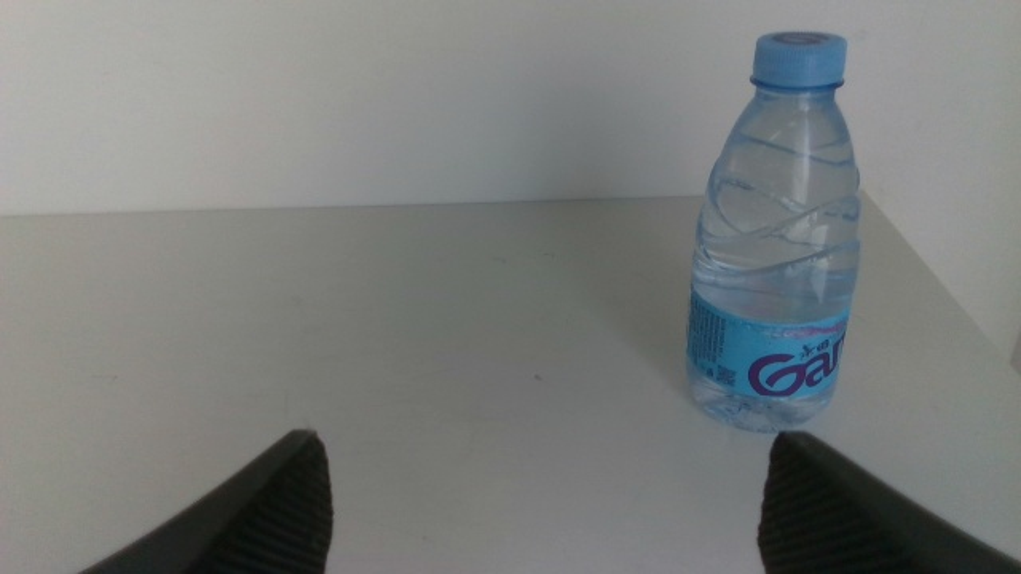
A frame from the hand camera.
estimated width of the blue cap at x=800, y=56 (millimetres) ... 31
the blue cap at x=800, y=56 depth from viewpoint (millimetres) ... 256
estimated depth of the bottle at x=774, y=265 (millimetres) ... 288
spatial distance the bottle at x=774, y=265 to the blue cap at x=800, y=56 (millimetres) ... 80
